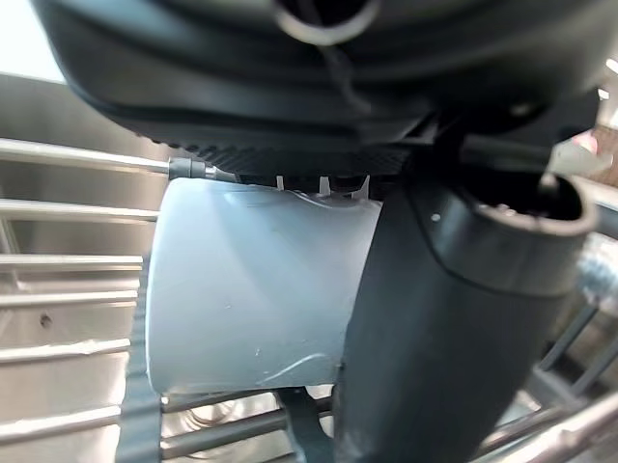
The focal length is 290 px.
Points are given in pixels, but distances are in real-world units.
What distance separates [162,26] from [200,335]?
64 millimetres

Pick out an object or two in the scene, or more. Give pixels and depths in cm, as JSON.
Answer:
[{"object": "pale cup", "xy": [252, 288], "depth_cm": 7.7}]

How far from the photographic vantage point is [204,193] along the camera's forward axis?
0.267ft

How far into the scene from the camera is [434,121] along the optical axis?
2.03 inches

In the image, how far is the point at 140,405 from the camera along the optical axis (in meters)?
0.080

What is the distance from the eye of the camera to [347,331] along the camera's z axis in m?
0.079

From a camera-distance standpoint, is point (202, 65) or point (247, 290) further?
point (247, 290)

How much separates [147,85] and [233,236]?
42mm

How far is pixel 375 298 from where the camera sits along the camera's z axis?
0.216 ft

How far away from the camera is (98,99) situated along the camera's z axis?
0.143ft

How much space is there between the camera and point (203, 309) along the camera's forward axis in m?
0.074

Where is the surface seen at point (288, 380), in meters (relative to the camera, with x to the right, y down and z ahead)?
(-0.009, 0.038, 0.080)

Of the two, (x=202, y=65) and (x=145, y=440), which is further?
(x=145, y=440)

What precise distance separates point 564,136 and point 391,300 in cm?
4.2

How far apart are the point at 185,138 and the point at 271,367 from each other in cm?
6.0

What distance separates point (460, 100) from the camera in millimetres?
46

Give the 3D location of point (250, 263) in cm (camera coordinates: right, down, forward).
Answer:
(-1.9, 0.5, 7.8)

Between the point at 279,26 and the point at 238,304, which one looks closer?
the point at 279,26
